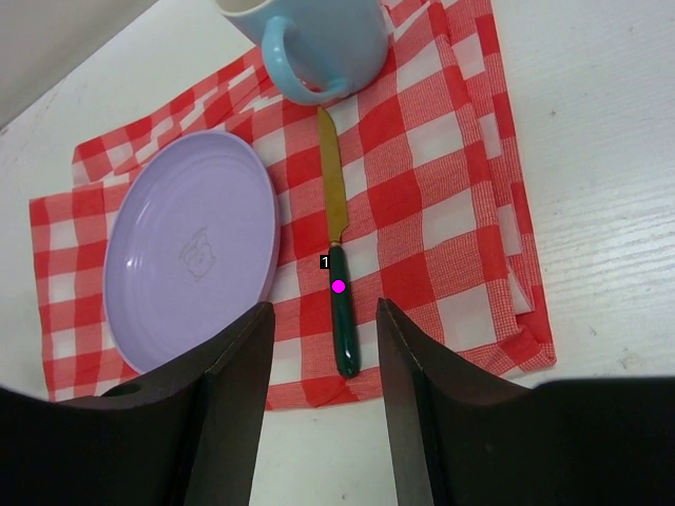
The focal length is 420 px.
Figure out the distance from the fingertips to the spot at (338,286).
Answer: 10.8 cm
